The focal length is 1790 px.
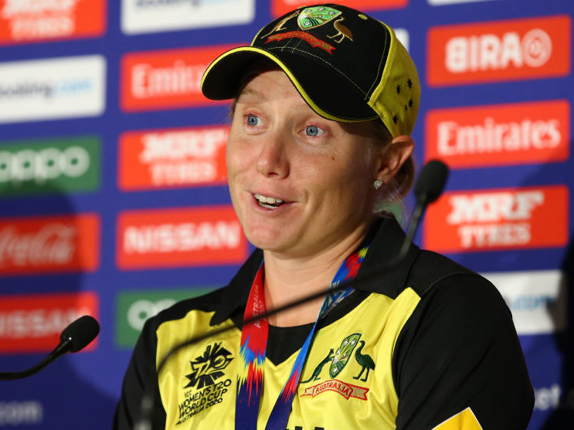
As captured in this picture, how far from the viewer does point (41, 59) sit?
520 centimetres

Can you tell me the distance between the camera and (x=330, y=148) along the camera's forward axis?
2.72 metres

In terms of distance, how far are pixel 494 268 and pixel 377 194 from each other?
130 cm

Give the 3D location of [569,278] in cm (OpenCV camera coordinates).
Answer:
(64, 14, 405)

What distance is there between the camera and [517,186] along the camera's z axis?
13.7 ft

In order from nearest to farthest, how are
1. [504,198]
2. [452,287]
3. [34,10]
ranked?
[452,287] < [504,198] < [34,10]

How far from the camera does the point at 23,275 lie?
5.09 m

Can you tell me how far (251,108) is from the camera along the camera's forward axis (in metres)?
2.79

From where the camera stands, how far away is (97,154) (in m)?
5.02

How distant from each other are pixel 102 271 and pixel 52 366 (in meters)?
0.30

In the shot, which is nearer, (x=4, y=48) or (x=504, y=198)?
(x=504, y=198)

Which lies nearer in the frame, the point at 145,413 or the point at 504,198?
the point at 145,413

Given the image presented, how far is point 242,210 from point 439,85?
170 centimetres

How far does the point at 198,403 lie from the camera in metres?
2.80

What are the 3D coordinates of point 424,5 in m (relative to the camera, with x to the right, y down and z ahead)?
(0.34, -0.52, 4.46)

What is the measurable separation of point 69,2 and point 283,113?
2.59 metres

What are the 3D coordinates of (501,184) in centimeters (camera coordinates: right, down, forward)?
(51, -7, 421)

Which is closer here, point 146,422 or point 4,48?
point 146,422

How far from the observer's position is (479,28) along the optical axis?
14.3 ft

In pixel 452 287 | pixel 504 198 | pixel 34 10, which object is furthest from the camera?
pixel 34 10

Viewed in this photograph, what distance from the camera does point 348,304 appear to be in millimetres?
2747

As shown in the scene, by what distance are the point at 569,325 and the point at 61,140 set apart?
173cm

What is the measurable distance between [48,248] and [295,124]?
244 cm
